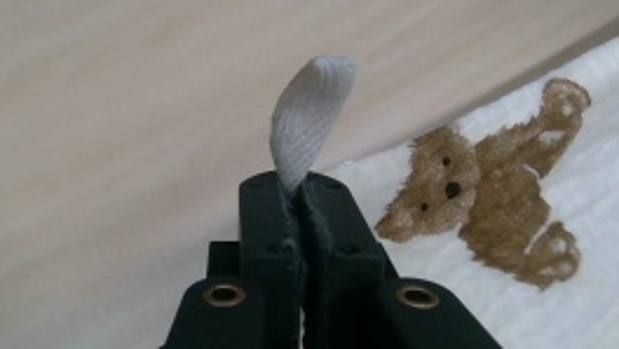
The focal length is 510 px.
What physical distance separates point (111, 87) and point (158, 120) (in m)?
0.029

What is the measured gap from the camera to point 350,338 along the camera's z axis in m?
0.082

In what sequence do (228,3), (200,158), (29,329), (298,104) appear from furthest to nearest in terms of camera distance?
(228,3) → (200,158) → (29,329) → (298,104)

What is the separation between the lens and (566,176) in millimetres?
217

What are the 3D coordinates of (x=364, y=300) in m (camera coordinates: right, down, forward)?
(0.008, 0.020, 0.081)

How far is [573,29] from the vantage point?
27.1 cm

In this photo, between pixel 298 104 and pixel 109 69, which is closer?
pixel 298 104

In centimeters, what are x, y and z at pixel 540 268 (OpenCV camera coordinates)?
(8.4, 3.5, 19.9)

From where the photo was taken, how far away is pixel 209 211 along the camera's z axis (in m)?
0.196

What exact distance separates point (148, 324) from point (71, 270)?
36 mm

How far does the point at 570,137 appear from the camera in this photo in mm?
219

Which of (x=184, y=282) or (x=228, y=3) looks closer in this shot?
(x=184, y=282)

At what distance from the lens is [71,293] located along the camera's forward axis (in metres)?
0.173

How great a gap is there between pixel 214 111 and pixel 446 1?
13.7cm

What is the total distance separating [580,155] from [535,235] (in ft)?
0.136

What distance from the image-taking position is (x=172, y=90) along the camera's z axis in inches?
8.89

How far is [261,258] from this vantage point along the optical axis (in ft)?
0.266

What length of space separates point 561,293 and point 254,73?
152mm

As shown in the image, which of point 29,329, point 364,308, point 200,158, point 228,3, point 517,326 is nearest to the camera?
point 364,308

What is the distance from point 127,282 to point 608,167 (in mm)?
195

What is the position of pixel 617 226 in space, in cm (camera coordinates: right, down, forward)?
(11.8, 2.0, 21.2)

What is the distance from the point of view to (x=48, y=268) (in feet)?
0.580

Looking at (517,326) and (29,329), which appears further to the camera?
(517,326)
